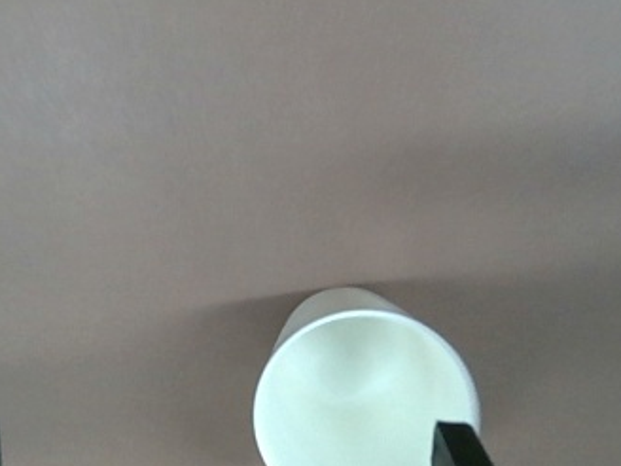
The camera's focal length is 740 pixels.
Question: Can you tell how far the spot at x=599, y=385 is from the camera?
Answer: 353 millimeters

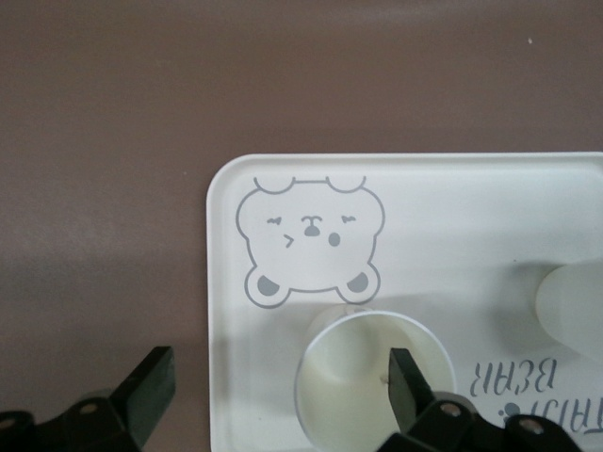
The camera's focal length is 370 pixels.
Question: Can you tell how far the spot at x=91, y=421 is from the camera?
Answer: 102 millimeters

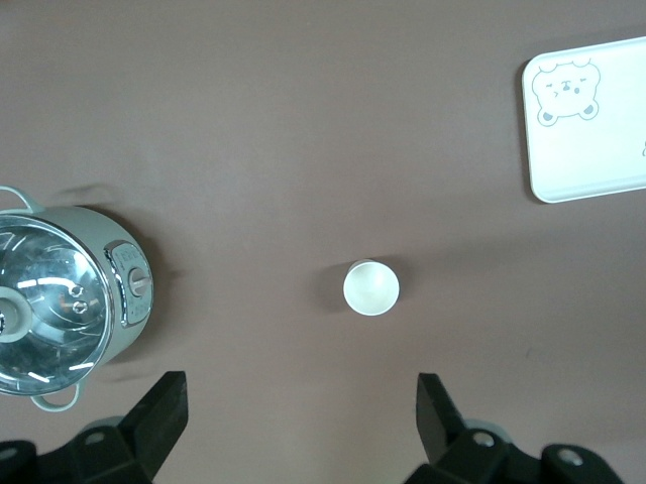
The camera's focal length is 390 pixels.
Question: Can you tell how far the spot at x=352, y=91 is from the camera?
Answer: 591 millimeters

